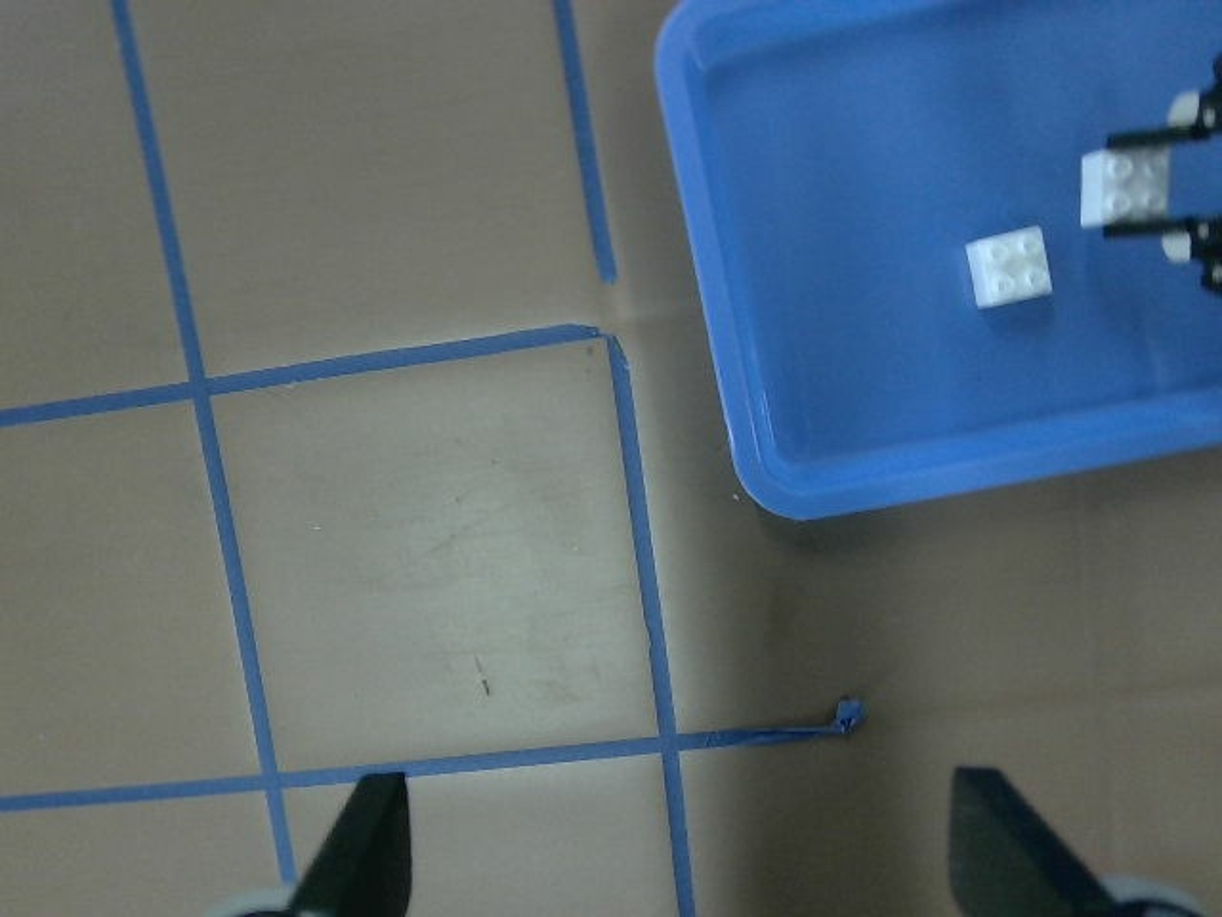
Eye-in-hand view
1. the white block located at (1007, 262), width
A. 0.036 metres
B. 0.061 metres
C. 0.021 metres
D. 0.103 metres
A
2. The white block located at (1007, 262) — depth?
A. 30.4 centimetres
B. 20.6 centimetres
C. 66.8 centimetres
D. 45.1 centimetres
D
